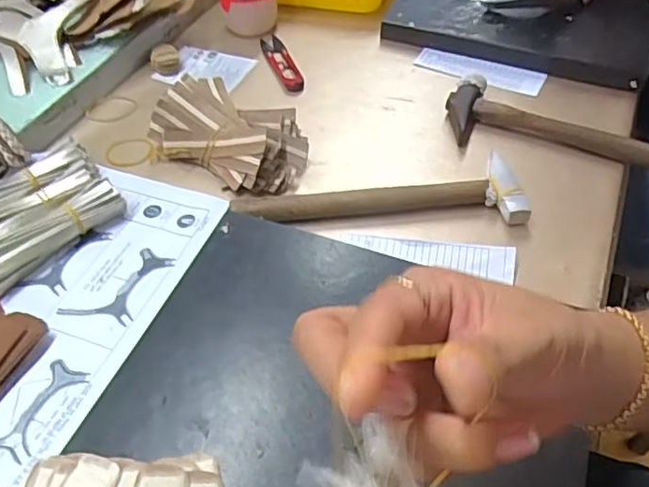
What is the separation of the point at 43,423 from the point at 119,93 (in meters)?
0.374

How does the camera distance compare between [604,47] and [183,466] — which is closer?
[183,466]

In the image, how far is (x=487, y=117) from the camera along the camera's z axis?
1.928 ft

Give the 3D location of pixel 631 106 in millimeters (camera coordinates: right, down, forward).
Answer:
(331, -148, 616)

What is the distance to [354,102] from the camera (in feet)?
2.030

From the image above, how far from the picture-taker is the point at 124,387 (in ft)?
1.265

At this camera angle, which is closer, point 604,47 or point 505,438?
point 505,438

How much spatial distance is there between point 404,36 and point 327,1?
11.5cm

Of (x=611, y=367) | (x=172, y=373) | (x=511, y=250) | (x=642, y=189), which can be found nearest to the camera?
(x=611, y=367)

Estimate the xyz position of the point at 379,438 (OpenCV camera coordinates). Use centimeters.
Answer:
(1.7, 6.1, 17.8)

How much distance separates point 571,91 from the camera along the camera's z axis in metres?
0.638

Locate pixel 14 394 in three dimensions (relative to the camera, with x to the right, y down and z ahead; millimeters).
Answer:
(-214, 105, 412)

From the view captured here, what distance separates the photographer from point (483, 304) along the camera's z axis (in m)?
0.205

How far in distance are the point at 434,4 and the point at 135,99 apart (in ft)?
1.199

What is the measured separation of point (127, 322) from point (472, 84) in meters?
0.402

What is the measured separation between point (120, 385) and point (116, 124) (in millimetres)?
316

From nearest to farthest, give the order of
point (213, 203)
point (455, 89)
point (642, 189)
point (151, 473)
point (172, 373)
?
point (151, 473), point (172, 373), point (213, 203), point (455, 89), point (642, 189)

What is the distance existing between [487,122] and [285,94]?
21.3 cm

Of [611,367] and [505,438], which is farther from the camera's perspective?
[611,367]

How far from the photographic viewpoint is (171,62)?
662mm

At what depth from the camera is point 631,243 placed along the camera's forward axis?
2.228 feet

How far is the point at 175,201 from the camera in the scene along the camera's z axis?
1.736 ft

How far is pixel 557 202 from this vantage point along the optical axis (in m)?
0.517
